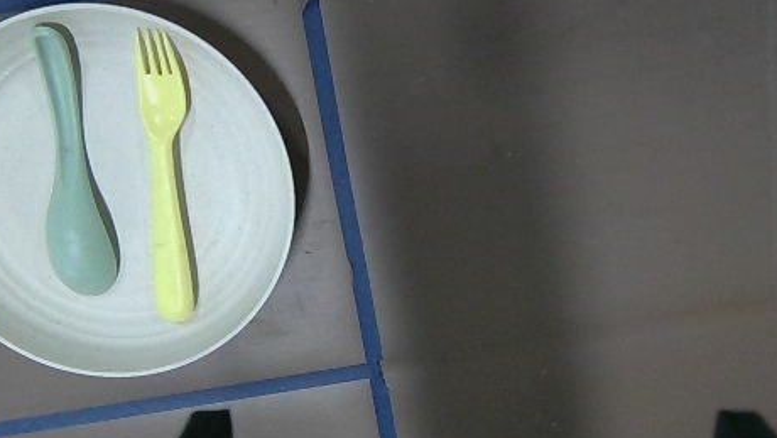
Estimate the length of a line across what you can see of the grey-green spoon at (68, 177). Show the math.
Real size ≈ 15.1 cm
Opposite edges: (38, 26), (92, 295)
Size in the image = √((92 − 38)² + (295 − 26)²) = 274 px
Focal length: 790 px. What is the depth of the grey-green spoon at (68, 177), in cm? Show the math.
Depth = focal length × real size / size in the image = 790 × 15.1 / 274 = 43.5 cm
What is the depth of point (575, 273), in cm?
45.7
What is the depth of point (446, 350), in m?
0.468
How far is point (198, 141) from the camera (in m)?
0.428
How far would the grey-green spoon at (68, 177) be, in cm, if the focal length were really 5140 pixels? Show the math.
Depth = focal length × real size / size in the image = 5140 × 15.1 / 274 = 283.3 cm
